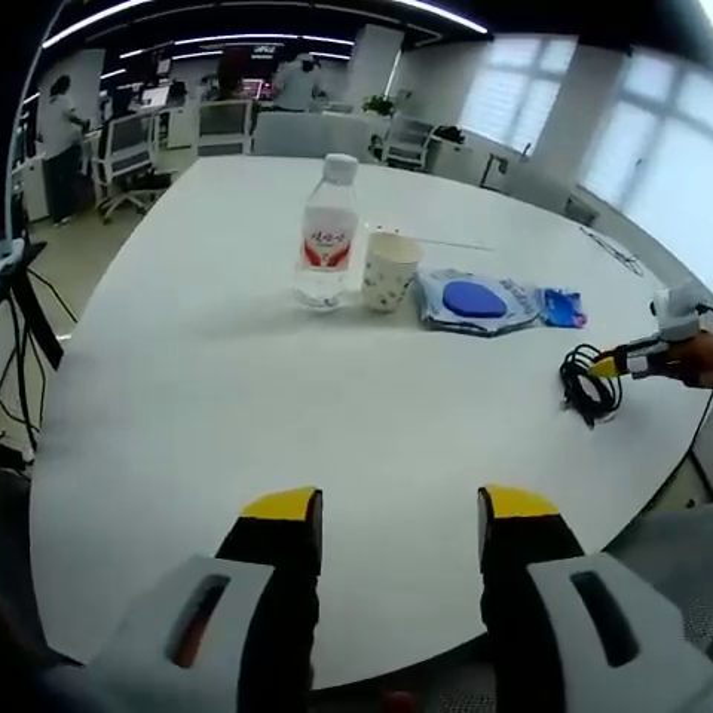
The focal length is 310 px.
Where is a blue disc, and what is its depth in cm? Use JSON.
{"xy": [467, 297], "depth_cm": 44.3}
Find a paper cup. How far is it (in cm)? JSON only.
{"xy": [394, 256], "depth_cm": 33.1}
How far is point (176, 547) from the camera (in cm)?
14.7
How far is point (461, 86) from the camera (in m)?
3.398
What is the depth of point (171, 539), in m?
0.149
